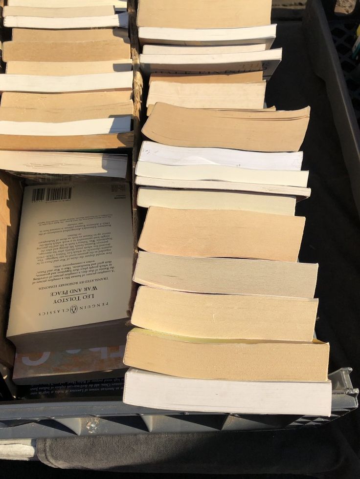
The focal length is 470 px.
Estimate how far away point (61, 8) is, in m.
0.450
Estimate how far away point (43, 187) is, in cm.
47.2
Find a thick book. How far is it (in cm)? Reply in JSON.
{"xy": [227, 395], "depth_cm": 29.9}
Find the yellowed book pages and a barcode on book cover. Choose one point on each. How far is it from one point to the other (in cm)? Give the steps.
Yellowed book pages: pixel (224, 357), depth ~ 30.4 cm
Barcode on book cover: pixel (52, 194), depth ~ 46.7 cm
Gap in the image plane ~ 19.9 cm
Depth gap = 46.7 - 30.4 = 16.3 cm
Straight-line distance = sqrt(gap in the image plane**2 + depth gap**2) = sqrt(19.9**2 + 16.3**2) = 25.7 cm
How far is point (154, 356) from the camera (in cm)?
30.3
